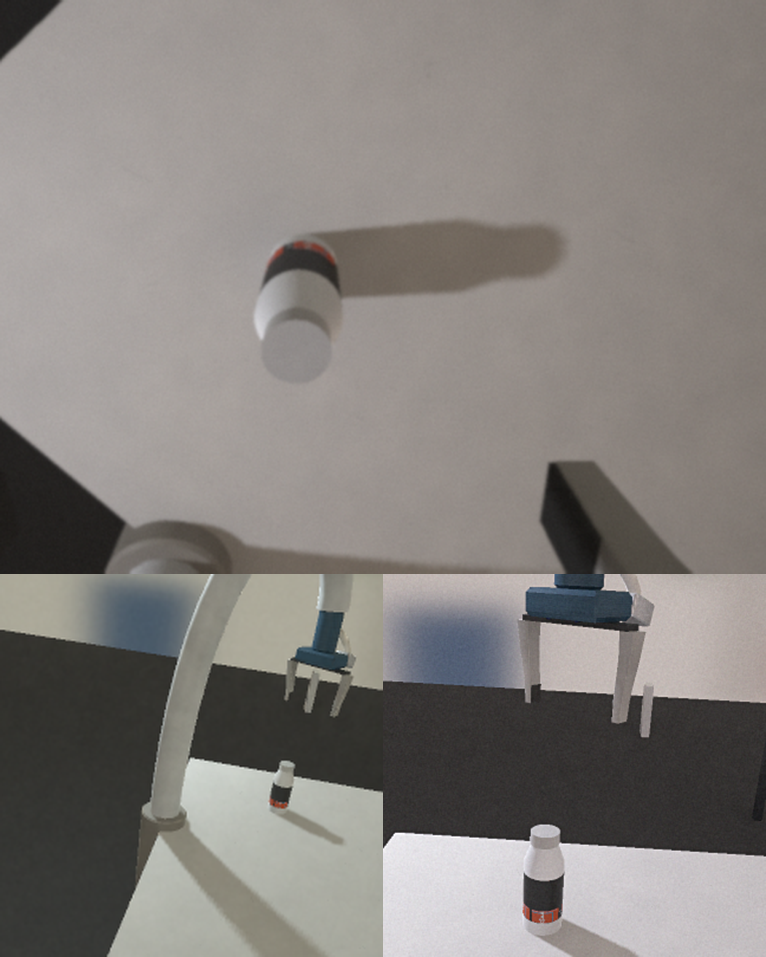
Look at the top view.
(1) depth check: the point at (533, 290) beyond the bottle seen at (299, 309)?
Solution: Yes.
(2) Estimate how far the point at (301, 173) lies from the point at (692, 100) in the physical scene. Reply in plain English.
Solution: I get 8.9 inches.
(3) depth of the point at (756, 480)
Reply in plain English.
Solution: Approximately 16.9 inches.
